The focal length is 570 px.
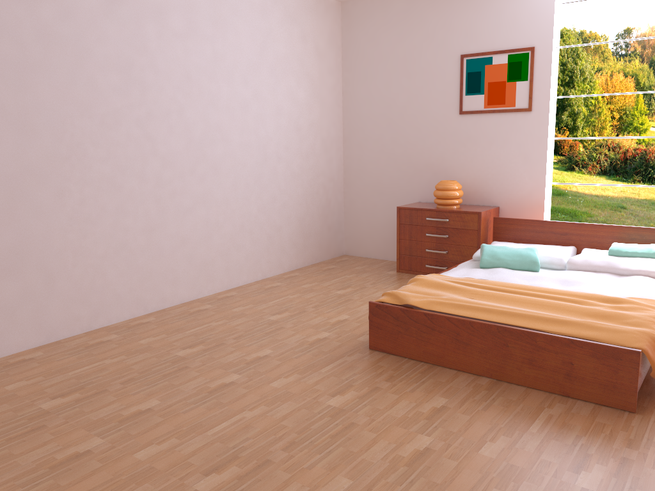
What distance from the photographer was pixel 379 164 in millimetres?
5730

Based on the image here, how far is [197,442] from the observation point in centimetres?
239

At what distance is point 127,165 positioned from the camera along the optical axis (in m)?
3.94

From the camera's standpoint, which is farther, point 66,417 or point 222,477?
point 66,417

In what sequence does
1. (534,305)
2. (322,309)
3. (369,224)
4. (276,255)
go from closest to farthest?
(534,305) < (322,309) < (276,255) < (369,224)

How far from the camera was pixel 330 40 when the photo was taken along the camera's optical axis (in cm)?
562

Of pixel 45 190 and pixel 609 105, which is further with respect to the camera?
pixel 609 105

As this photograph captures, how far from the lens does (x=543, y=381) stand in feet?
9.16

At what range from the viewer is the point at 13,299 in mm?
3410

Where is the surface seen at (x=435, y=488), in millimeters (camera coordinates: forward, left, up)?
(2046, -391, -876)

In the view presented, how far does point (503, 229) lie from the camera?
4812mm

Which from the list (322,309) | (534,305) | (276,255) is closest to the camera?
(534,305)

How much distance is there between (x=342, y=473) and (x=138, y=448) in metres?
0.86

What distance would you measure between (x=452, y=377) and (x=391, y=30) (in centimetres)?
367

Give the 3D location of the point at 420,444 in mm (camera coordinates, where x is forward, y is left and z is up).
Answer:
(2343, -384, -820)

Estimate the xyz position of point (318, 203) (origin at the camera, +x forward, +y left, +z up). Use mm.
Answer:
(5726, 87, 423)

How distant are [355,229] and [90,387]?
3.56 m

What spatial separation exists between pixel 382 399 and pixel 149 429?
108 centimetres

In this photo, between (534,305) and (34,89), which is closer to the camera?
(534,305)

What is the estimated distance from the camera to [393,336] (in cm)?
328

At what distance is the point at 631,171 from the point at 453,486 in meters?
5.35

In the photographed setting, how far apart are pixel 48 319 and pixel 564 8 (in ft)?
19.7

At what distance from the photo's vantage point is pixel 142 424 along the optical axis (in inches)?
100
